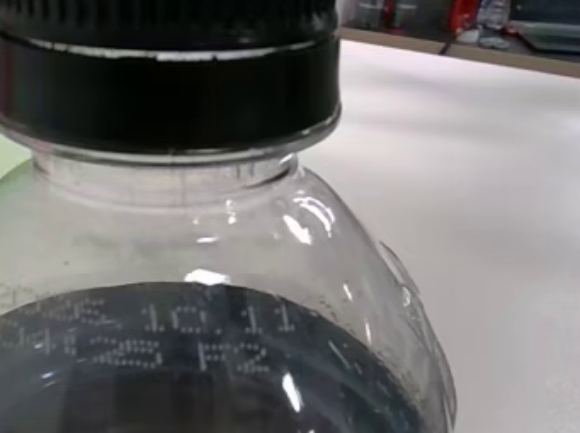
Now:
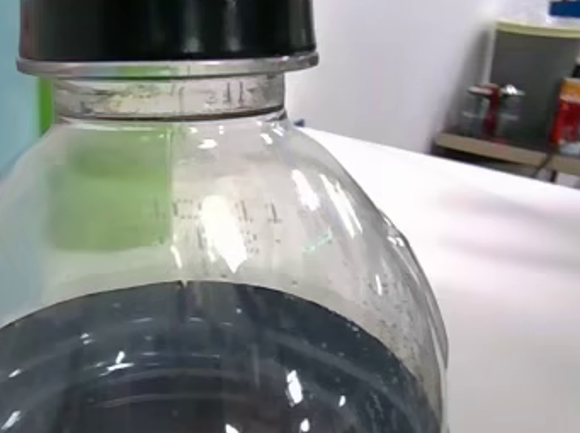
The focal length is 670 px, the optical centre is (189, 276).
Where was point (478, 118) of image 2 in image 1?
[376, 9]
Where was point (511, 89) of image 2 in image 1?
out of view
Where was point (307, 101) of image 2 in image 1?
out of view
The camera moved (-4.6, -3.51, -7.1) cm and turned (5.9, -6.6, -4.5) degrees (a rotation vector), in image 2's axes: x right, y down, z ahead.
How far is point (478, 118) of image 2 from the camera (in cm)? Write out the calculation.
Same point in image 1: (376, 9)
Lens distortion: small
Corrected for the turn = (376, 9) rotated by (-5.9, 6.6, 4.5) degrees = (472, 95)
Disparity in y = 95 - 118 = -23 px
Pixels from centre = 95 - 276 = -181 px
Depth = (focal length * move down - pixels from centre * move ahead) / disparity = (670 * (-3.51) - (-181) * (-7.1)) / (-23) = (-2351.7 - 1285.1) / (-23) = -3636.8 / (-23) = 158.1 cm
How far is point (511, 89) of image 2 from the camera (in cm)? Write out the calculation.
Same point in image 1: out of view, so can't triangulate
Depth by eye ≈ 153.0 cm
